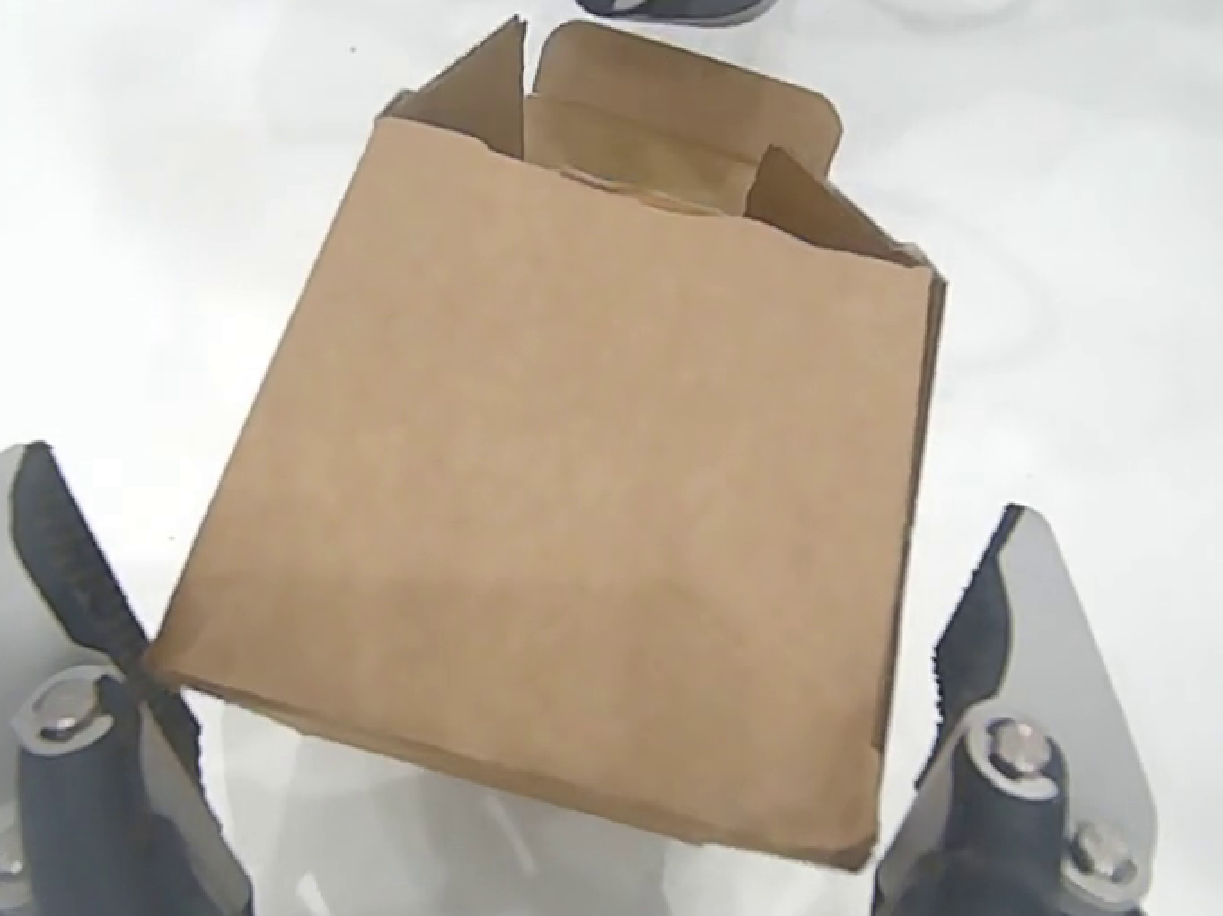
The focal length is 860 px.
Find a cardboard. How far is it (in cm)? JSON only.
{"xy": [566, 500], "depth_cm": 10.2}
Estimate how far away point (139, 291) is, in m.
0.20
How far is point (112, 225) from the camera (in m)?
0.20
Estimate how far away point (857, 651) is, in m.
0.10
